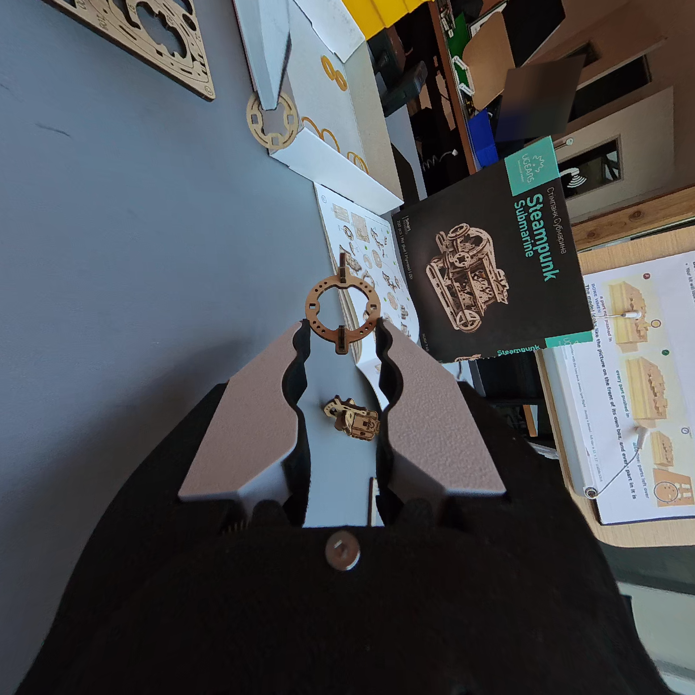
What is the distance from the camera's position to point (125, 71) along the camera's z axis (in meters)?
0.131

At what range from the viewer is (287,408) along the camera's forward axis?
0.275ft

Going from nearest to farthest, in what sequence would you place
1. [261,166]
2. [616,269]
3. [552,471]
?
[552,471], [261,166], [616,269]

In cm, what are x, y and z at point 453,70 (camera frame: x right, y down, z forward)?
(54.3, -142.3, 150.0)

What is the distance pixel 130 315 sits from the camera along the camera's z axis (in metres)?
0.114

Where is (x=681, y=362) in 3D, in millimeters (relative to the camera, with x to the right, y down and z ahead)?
(364, 17, 318)

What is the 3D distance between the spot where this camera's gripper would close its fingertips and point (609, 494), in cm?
39.4

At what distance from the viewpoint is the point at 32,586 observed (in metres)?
0.082

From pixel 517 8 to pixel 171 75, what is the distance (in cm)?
208.2

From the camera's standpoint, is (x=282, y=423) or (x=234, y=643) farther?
(x=282, y=423)

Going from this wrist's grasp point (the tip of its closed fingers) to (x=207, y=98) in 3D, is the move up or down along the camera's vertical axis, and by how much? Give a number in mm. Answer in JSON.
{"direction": "up", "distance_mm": 126}

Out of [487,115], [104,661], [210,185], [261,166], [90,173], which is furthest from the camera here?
[487,115]

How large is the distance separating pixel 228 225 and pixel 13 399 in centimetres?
11.7

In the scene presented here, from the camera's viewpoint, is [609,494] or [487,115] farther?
[487,115]

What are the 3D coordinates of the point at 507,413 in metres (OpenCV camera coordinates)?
(1.955, 0.802, 3.559)

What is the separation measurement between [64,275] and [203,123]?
0.117 m

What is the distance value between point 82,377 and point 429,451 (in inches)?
4.51

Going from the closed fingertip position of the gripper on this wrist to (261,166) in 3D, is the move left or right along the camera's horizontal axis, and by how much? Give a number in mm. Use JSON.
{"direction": "left", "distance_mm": 55}

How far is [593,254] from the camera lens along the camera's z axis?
0.338 metres

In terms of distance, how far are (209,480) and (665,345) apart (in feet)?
1.513

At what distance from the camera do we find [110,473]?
101 mm

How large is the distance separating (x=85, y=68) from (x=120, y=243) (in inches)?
2.87

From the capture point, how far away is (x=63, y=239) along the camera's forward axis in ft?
0.335

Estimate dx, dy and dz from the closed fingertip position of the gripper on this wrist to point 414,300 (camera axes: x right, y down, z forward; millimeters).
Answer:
(87, -47, 219)

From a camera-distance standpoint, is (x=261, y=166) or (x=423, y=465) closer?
(x=423, y=465)

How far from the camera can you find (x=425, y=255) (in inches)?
14.04

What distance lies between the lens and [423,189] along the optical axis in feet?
1.796
